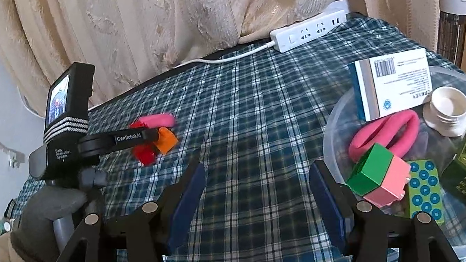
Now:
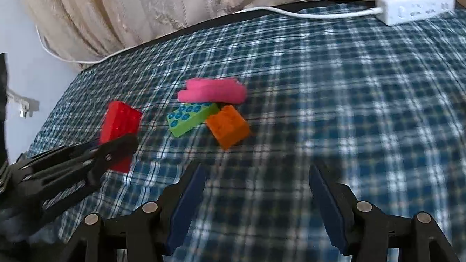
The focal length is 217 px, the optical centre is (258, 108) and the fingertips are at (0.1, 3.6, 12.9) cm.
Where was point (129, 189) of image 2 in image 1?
[111, 212]
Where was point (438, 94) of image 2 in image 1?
[308, 89]
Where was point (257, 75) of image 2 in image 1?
[184, 109]
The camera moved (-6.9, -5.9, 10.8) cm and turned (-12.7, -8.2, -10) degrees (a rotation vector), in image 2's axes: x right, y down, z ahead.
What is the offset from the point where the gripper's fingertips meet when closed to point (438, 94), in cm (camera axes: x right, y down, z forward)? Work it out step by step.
Same point in image 1: (308, 89)
Lens distortion: too large to triangulate
Depth by eye ≈ 17.0 cm
Right of the camera ≈ 19.1 cm
Down from the camera ≈ -1.5 cm
From the fingertips = (right, down, depth) - fingertips = (19.1, -1.5, 17.0) - (0.1, 3.6, 12.9) = (19.0, -5.1, 4.1) cm
Between the fingers? no
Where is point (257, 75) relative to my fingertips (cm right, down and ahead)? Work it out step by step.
Same point in image 1: (184, 109)
Lens distortion: too large to triangulate
Depth by eye ≈ 27.0 cm
Right of the camera = (x - centre x) × depth / focal length = (257 - 258) × 27.0 / 217 = -0.1 cm
Down from the camera = (y - centre y) × depth / focal length = (75 - 108) × 27.0 / 217 = -4.1 cm
From the fingertips = (right, down, depth) - fingertips = (-0.1, -4.1, 27.0) - (0.1, 3.6, 12.9) = (-0.2, -7.7, 14.1) cm
Between the fingers? no
